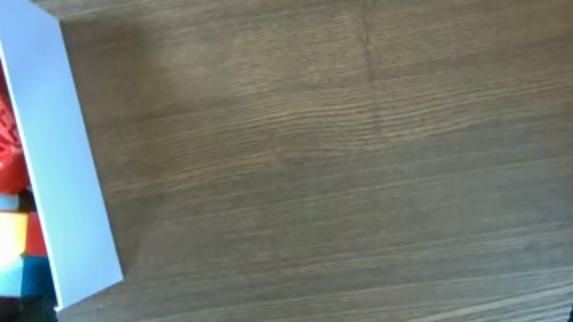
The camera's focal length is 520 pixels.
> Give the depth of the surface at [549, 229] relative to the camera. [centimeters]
35.5
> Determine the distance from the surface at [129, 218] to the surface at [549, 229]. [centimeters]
29.1
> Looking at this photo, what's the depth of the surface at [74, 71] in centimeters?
37.3
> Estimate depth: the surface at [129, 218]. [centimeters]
36.5
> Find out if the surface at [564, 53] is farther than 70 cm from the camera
Nope.
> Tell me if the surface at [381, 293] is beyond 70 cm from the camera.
Nope.
